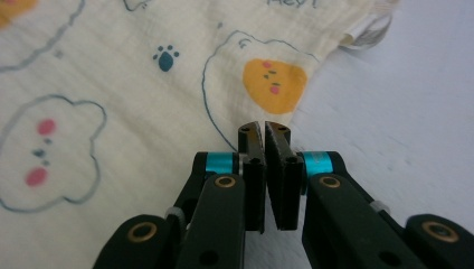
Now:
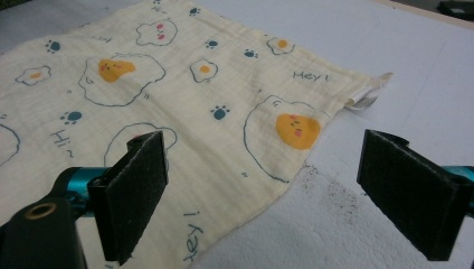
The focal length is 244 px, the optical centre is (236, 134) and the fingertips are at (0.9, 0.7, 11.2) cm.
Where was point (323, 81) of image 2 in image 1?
[309, 7]
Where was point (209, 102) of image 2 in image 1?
[149, 42]
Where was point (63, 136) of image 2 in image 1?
out of view
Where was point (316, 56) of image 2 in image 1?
out of view
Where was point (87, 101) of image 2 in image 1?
out of view
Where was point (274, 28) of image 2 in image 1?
out of view
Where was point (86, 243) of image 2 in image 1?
out of view
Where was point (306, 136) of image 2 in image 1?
[287, 92]
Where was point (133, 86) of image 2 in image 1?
[35, 35]
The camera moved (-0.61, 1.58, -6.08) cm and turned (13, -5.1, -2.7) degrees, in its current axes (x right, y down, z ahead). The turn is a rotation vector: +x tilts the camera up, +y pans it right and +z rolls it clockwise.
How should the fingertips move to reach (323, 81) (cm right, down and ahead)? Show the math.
Same point in image 1: (309, 7)
Lens distortion: small
Without the rotation = (309, 7) rotated by (-13, 5.1, 2.7) degrees = (331, 72)
Shift in y = 72 - 81 = -9 px, too small to triangulate
Depth by eye ≈ 22.5 cm
Right of the camera = (x - centre x) * depth / focal length = (323 - 236) * 22.5 / 244 = 8.0 cm
Down from the camera = (y - centre y) * depth / focal length = (81 - 134) * 22.5 / 244 = -4.9 cm
From the fingertips = (right, down, depth) - fingertips = (8.0, -4.9, 22.5) - (0.9, 0.7, 11.2) = (7.1, -5.6, 11.3) cm
Would closing now pinch that exact spot? no
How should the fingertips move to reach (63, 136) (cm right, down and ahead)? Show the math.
Same point in image 1: out of view, so can't triangulate
Depth by eye ≈ 18.6 cm
Right of the camera ≈ -13.4 cm
Down from the camera ≈ 0.2 cm
From the fingertips = (right, down, depth) - fingertips = (-13.4, 0.2, 18.6) - (0.9, 0.7, 11.2) = (-14.3, -0.5, 7.4) cm
Would closing now pinch that exact spot? no
